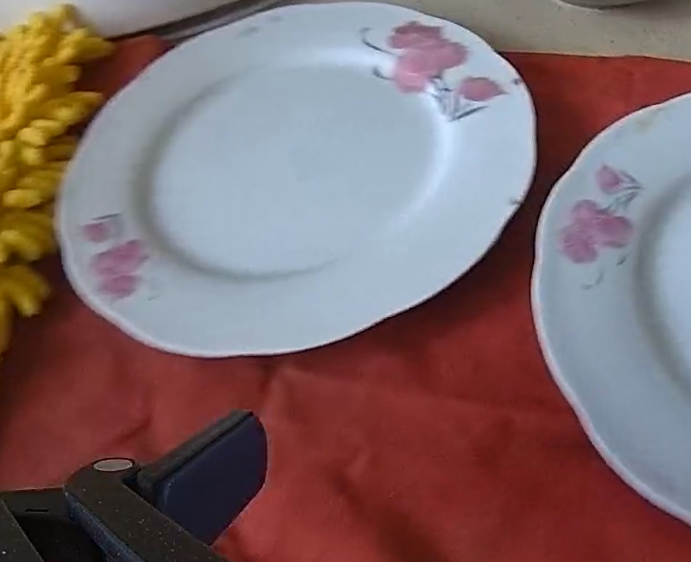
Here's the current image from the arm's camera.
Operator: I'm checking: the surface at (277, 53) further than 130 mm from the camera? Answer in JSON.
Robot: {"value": true}
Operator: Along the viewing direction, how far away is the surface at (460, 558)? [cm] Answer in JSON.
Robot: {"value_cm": 16.6}
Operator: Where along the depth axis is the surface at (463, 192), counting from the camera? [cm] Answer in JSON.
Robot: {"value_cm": 22.7}
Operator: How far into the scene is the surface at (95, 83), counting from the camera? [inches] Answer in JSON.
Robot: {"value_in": 12.2}
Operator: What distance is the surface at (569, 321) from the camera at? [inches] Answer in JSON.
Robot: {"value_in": 7.3}
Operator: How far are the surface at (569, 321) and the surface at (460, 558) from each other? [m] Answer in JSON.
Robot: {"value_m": 0.070}
